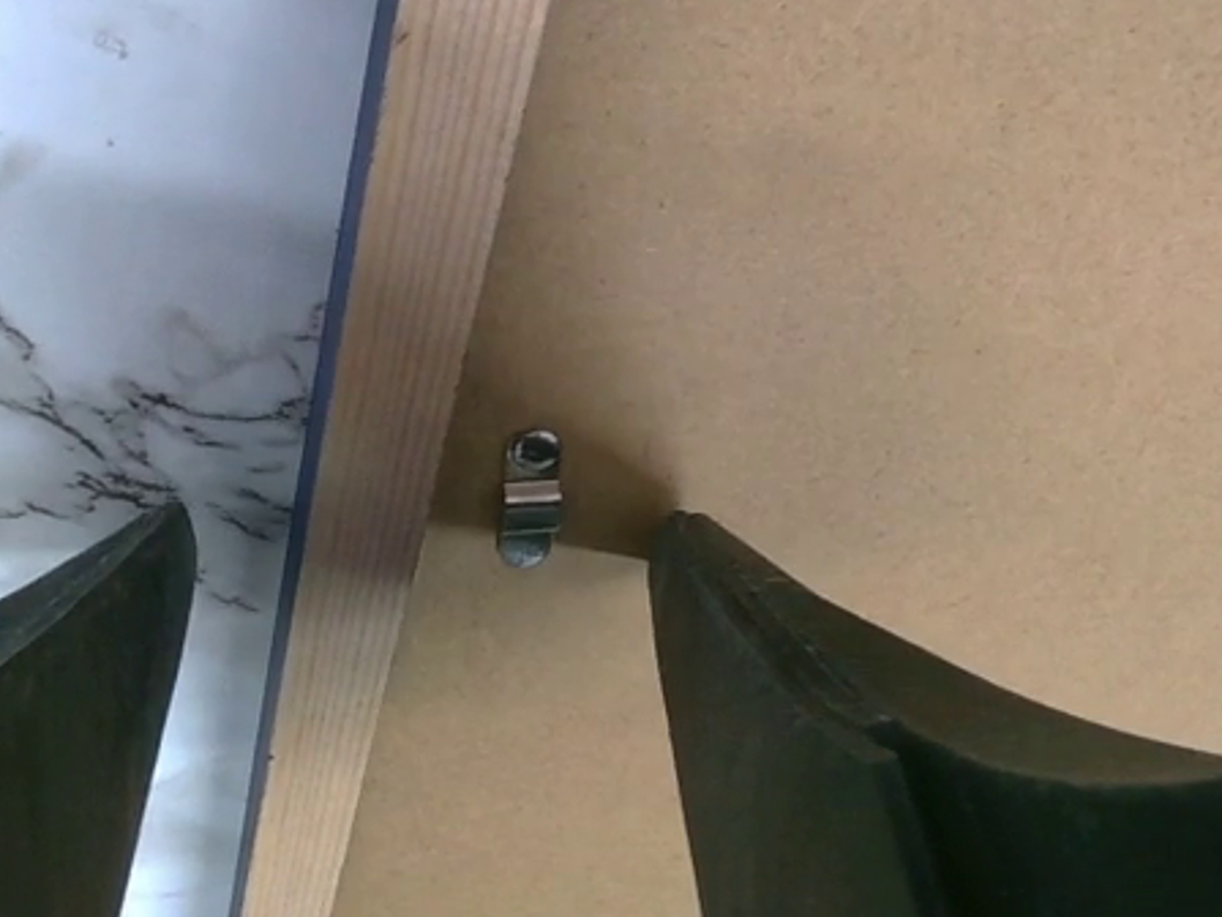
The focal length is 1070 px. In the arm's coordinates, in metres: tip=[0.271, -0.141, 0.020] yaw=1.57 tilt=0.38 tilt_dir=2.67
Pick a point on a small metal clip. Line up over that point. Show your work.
Small metal clip: at (530, 528)
Spot straight below the gripper: (425, 531)
Offset right in the image ≈ 0.015 m
Offset up in the image ≈ 0.001 m
Image right, in the arm's axes = (cos(yaw), sin(yaw)) = (cos(1.57), sin(1.57)) = (0.001, 1.000)
Image up, in the arm's axes = (-sin(yaw), cos(yaw)) = (-1.000, 0.001)
Move = offset right · image right + offset up · image up = 0.015 · (0.001, 1.000) + 0.001 · (-1.000, 0.001) = (-0.001, 0.015) m
New position = tip + move = (0.271, -0.141) + (-0.001, 0.015) = (0.270, -0.126) m
Distance to move = √((-0.001)² + 0.015²) = 0.015 m
Lined up already (within 0.02 m)? 0.015 < 0.02, so yes
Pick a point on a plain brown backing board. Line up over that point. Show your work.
Plain brown backing board: at (917, 263)
Spot straight below the gripper: (425, 531)
Offset right in the image ≈ 0.067 m
Offset up in the image ≈ 0.037 m
Image right, in the arm's axes = (cos(yaw), sin(yaw)) = (cos(1.57), sin(1.57)) = (0.001, 1.000)
Image up, in the arm's axes = (-sin(yaw), cos(yaw)) = (-1.000, 0.001)
Move = offset right · image right + offset up · image up = 0.067 · (0.001, 1.000) + 0.037 · (-1.000, 0.001) = (-0.037, 0.067) m
New position = tip + move = (0.271, -0.141) + (-0.037, 0.067) = (0.234, -0.074) m
Distance to move = √((-0.037)² + 0.067²) = 0.077 m
Lined up already (within 0.02 m)? 0.077 ≥ 0.02, so no
